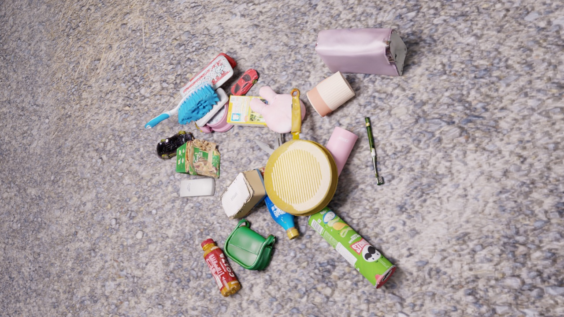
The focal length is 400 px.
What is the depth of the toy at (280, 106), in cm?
117.5
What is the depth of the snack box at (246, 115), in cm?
122.7
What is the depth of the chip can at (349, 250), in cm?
99.8
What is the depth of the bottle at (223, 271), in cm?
119.1
